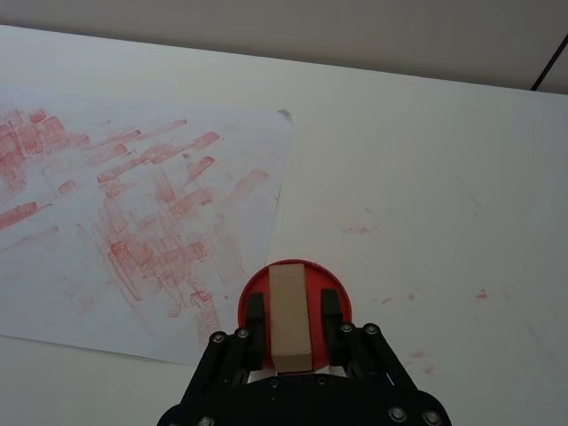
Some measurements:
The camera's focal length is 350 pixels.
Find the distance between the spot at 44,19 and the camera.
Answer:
0.372 metres
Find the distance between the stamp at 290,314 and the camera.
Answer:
0.158 metres
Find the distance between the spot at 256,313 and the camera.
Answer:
0.156 metres
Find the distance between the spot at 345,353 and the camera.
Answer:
0.142 metres
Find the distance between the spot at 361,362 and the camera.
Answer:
0.130 metres
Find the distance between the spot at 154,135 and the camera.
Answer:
0.288 metres
